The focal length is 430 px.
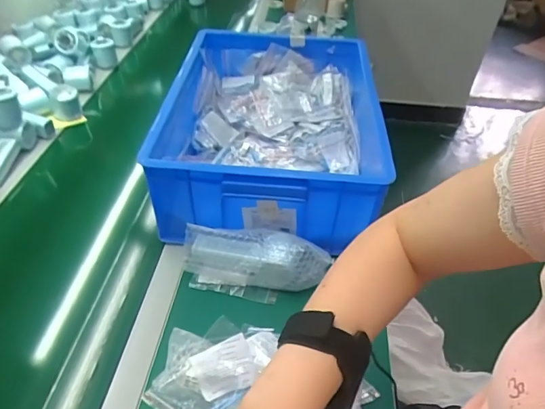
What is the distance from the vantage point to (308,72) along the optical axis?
890 millimetres

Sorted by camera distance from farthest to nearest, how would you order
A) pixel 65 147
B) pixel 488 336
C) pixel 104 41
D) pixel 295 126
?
1. pixel 488 336
2. pixel 104 41
3. pixel 65 147
4. pixel 295 126

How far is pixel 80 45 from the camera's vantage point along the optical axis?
1004 millimetres

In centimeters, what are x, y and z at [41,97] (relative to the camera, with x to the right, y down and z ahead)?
(-47.9, -22.3, 88.4)

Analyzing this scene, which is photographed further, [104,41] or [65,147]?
[104,41]

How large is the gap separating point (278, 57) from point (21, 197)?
599 millimetres

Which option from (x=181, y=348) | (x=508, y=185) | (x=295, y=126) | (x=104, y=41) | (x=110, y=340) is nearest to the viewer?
(x=508, y=185)

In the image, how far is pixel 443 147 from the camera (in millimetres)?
2284

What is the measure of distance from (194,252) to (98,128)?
1127 mm

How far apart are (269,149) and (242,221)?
21.6 cm

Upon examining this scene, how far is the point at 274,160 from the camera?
788 millimetres

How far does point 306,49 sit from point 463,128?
5.967ft

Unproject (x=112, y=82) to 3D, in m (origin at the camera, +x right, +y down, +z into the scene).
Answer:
(-0.410, -0.313, 1.096)

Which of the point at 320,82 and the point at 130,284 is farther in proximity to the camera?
the point at 320,82

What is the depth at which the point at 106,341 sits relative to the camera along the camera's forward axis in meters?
0.56

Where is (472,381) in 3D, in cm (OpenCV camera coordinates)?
(49.4, 43.7, 105.1)

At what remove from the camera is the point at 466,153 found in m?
2.33

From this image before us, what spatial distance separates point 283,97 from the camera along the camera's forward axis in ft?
2.77

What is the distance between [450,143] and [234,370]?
2.17m

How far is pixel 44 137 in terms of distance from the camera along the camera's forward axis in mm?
844

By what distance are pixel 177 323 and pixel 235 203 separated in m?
0.19

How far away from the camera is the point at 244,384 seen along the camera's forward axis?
45.4 cm

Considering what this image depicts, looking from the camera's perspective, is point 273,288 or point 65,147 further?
point 65,147
